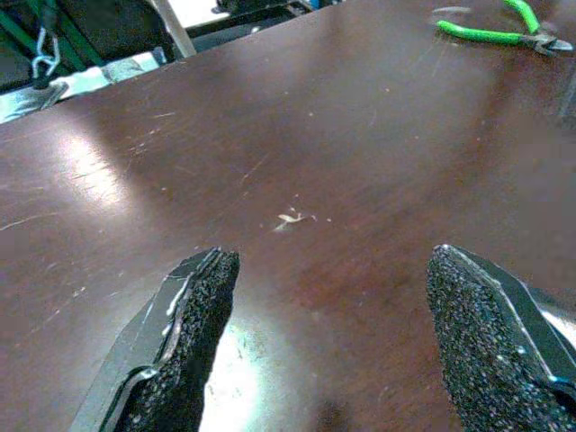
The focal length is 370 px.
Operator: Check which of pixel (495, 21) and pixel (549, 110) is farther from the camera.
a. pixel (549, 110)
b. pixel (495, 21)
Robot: b
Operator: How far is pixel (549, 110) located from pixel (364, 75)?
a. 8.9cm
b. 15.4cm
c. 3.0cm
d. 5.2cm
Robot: b
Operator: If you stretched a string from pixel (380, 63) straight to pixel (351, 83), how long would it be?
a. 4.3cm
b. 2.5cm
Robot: a
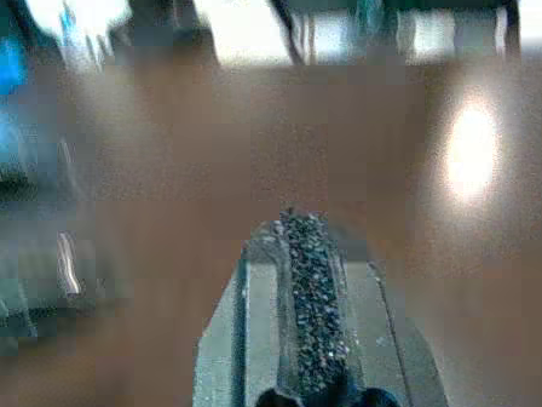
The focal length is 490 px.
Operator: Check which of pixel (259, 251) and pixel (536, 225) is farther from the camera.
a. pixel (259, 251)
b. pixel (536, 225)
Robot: b
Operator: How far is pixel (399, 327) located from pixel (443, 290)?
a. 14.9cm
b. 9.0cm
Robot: a
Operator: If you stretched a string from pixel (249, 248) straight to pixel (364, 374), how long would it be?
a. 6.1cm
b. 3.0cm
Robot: b
